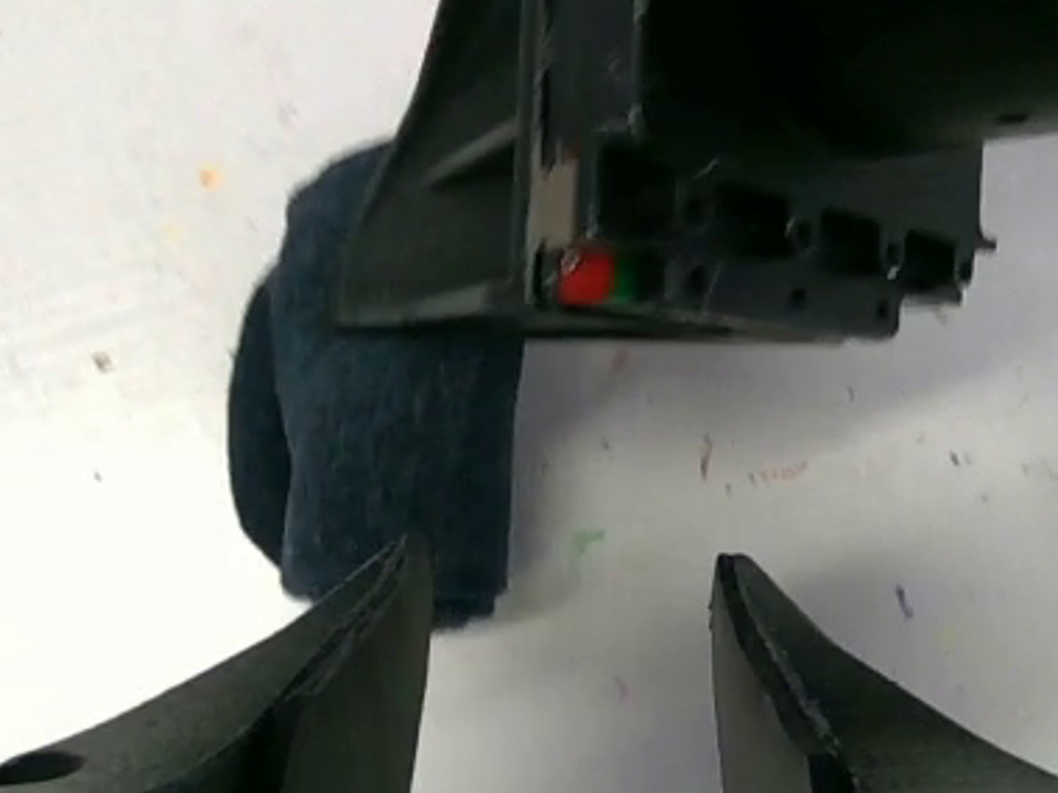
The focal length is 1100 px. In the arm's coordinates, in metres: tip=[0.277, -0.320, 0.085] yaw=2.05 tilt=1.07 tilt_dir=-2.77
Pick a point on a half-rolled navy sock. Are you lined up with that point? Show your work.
Half-rolled navy sock: at (369, 439)
Where the gripper would land if lowered straight down: (517, 596)
Error right in the picture ≈ -0.029 m
Error up in the picture ≈ 0.024 m
Picture right, in the arm's axes = (cos(yaw), sin(yaw)) = (cos(2.05), sin(2.05)) = (-0.461, 0.887)
Picture up, in the arm's axes = (-sin(yaw), cos(yaw)) = (-0.887, -0.461)
Move = error right × picture right + error up × picture up = -0.029 × (-0.461, 0.887) + 0.024 × (-0.887, -0.461) = (-0.008, -0.037) m
Goal = tip + move = (0.277, -0.320) + (-0.008, -0.037) = (0.269, -0.357) m
Distance to move = √((-0.008)² + (-0.037)²) = 0.038 m
Lined up (within 0.02 m)? 0.038 ≥ 0.02, so no
